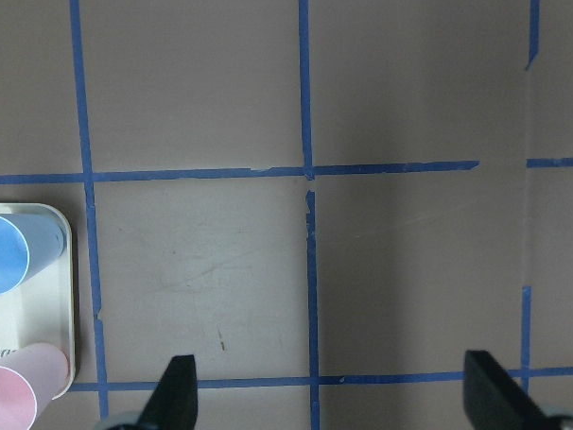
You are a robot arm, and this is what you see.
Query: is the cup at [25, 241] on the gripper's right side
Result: nope
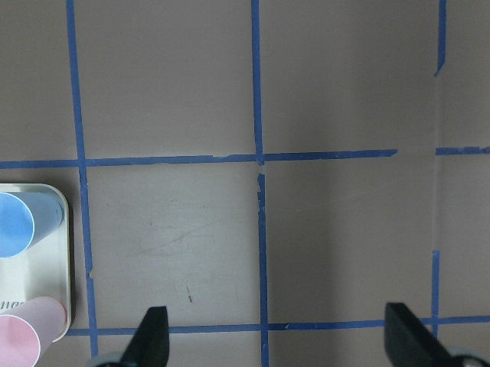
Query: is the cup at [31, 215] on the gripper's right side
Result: nope
